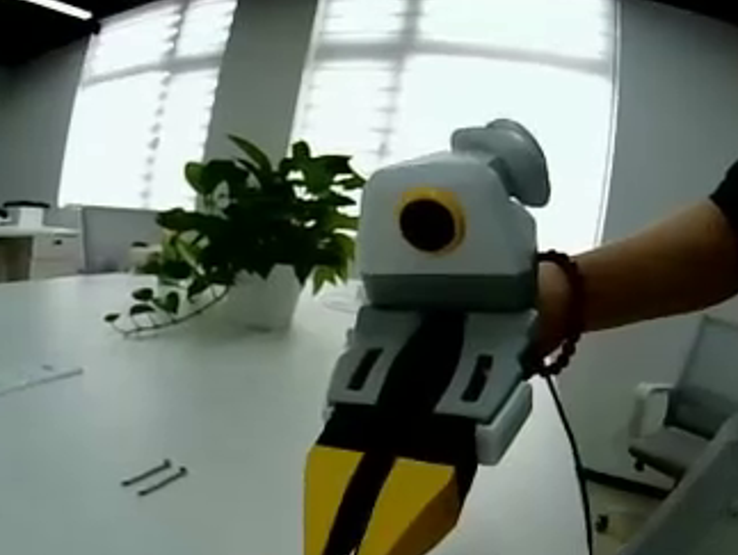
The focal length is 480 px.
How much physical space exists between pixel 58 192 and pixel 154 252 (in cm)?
319.9

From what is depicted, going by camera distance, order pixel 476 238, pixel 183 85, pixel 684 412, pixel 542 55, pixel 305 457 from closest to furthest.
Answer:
pixel 476 238, pixel 305 457, pixel 684 412, pixel 542 55, pixel 183 85

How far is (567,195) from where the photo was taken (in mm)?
2368

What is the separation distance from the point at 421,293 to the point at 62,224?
441.0 cm

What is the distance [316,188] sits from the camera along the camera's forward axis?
89.4 centimetres

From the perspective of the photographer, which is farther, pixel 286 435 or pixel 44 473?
pixel 286 435

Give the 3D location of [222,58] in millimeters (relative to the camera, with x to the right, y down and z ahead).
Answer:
(-994, -1599, 3100)

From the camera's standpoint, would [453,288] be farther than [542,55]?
No

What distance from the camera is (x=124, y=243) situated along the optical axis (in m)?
1.67

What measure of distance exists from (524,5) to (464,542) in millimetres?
2910

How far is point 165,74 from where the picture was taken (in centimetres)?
345.1

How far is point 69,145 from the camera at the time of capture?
3.88 m

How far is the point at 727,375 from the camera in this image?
1.75m

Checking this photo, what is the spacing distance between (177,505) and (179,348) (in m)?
0.42

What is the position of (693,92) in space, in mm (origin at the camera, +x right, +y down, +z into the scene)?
(1771, -1081, 2080)

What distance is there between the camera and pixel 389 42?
2708 mm

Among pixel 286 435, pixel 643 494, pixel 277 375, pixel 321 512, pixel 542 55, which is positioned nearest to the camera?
pixel 321 512

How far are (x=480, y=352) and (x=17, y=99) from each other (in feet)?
20.25

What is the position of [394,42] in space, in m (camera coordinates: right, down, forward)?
(0.172, -1.438, 2.701)

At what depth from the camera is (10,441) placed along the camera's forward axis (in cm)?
31.3

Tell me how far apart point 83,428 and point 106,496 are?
0.12 m

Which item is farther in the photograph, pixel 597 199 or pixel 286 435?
pixel 597 199

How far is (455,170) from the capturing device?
0.614 feet
